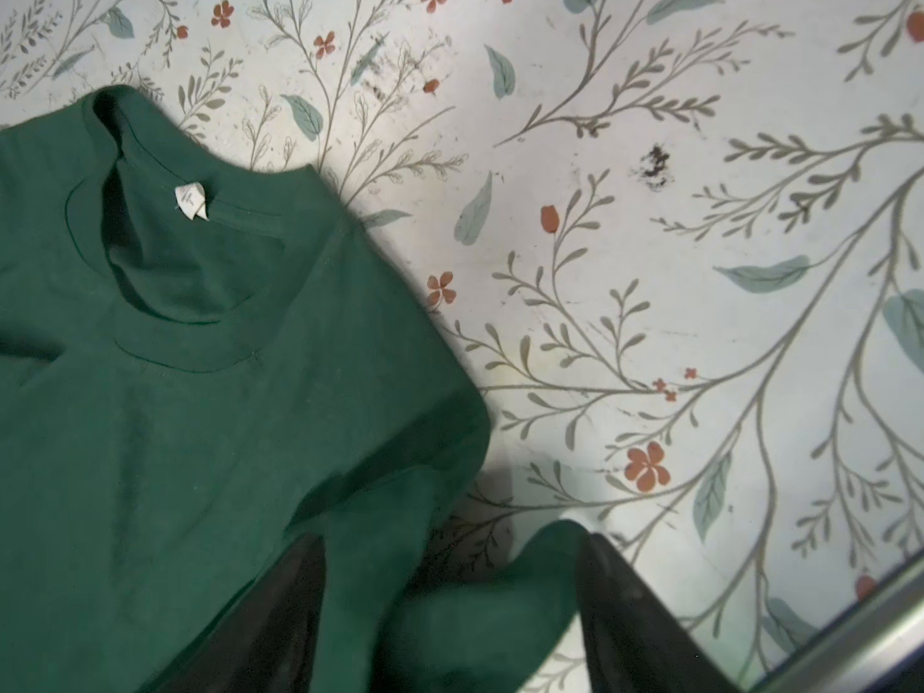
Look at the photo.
> Which way, right or left, must a person slide the green t-shirt at <154, 389> in this image to put it in line with the gripper?
right
> If the gripper's fingertips can travel only 50 cm, is the small white label at <192, 204> out of reach? Yes or no?
no
> Considering only the image's vertical axis, to reach the green t-shirt at <154, 389>, which way does the small white label at <192, 204> need to move?
down
